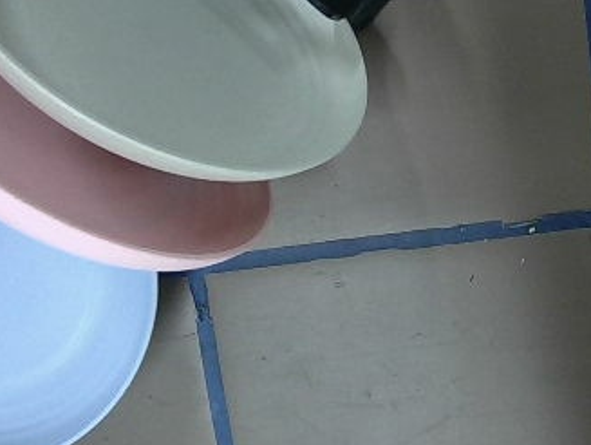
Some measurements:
- Depth estimate for pixel (552, 129), please.
Options: 77.0 cm | 44.2 cm
- 44.2 cm
- How far back from the lens is pixel (566, 386)?
Options: 12.6 cm | 46.3 cm | 24.1 cm | 88.7 cm
- 46.3 cm
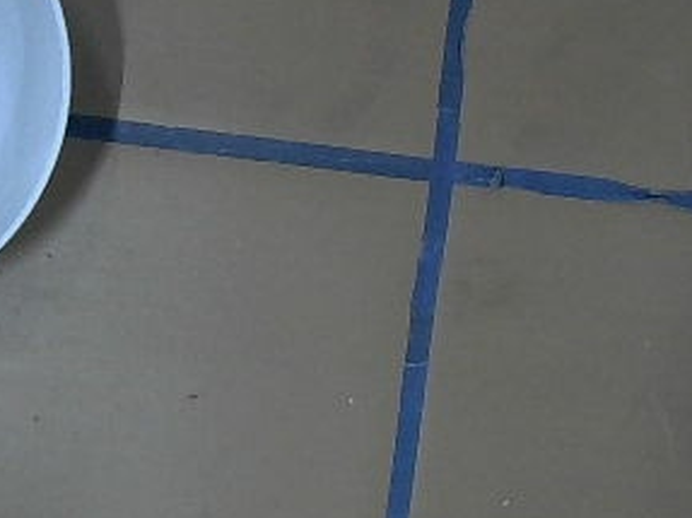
- Depth estimate for pixel (208, 174), please.
Options: 16.0 cm | 33.4 cm | 48.3 cm | 23.2 cm
- 48.3 cm
- How far back from the lens is pixel (594, 444)?
Options: 48.9 cm | 33.1 cm
- 48.9 cm
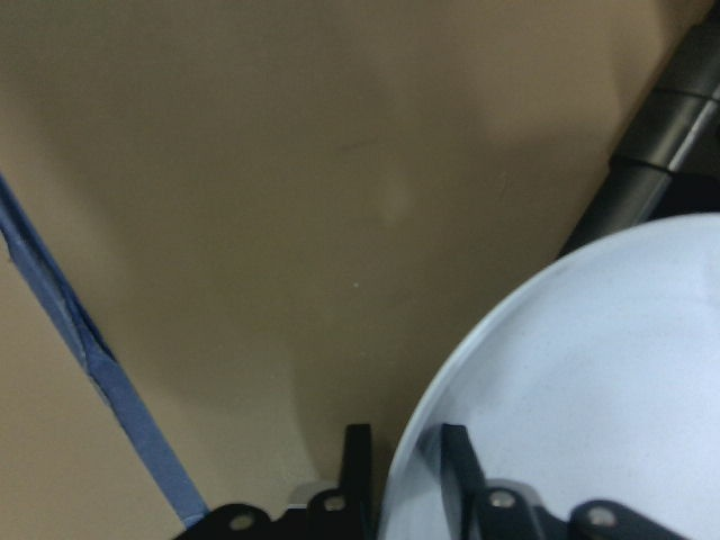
- Depth estimate for pixel (702, 208), please.
Options: 15.7 cm | 8.8 cm
- 15.7 cm
- How far back from the lens is pixel (494, 277)?
Options: 6.6 cm | 17.4 cm | 28.2 cm | 10.7 cm
- 17.4 cm
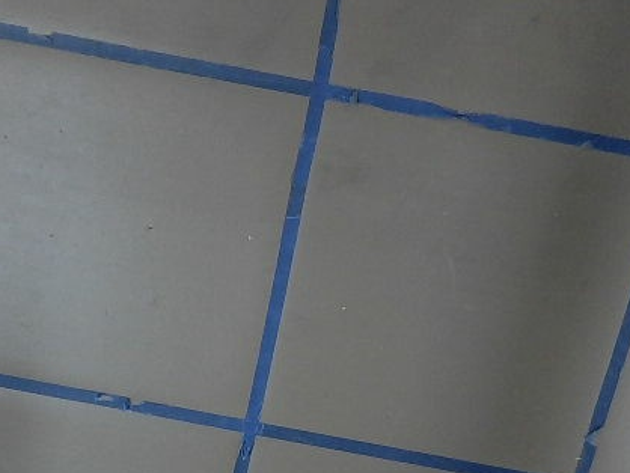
- Depth estimate for pixel (45, 395), please.
Options: 85.2 cm | 48.9 cm
- 48.9 cm
- How far back from the lens is pixel (255, 368)?
Options: 96.5 cm | 49.0 cm
- 49.0 cm
